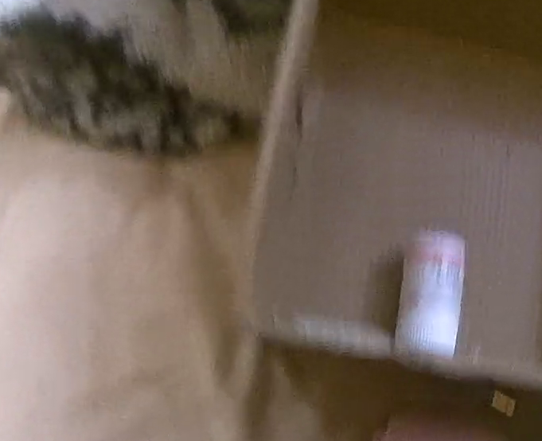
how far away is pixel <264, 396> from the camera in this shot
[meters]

Approx. 0.188 meters.

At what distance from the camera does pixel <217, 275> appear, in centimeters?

Approx. 21.8 centimeters.

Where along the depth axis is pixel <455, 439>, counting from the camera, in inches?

Approx. 6.6 inches.

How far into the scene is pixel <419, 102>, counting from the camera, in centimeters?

Approx. 24.1 centimeters.

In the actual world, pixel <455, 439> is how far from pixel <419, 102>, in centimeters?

Approx. 16.4 centimeters.

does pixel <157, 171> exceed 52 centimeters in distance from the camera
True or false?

False.

